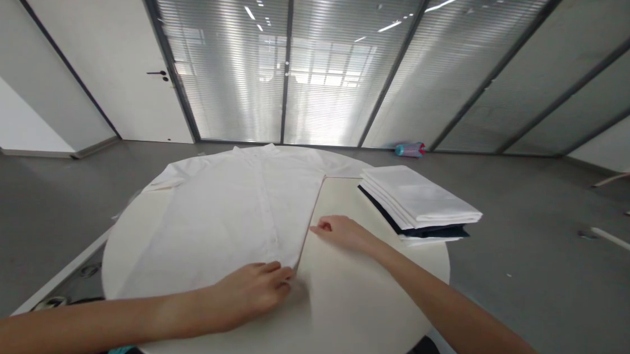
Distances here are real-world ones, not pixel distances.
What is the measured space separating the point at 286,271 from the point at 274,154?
55.6 centimetres

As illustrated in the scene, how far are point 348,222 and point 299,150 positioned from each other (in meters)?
0.49

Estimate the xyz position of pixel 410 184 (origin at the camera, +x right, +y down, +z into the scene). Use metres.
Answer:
(0.228, 0.022, 0.467)

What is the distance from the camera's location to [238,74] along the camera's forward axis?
2.98m

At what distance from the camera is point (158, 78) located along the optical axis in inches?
57.15

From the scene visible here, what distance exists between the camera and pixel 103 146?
5.864 feet

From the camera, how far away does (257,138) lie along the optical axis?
16.125 ft

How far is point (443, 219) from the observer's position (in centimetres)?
39.6

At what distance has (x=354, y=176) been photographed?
2.139ft

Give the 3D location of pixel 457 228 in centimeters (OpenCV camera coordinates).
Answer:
(31.3, 14.9, 45.1)

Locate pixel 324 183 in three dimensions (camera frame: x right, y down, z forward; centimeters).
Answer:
(2.7, 2.7, 58.7)

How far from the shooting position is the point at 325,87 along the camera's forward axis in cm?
653.3

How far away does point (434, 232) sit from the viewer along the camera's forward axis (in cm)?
43.9

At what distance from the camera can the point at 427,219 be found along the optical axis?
15.15 inches
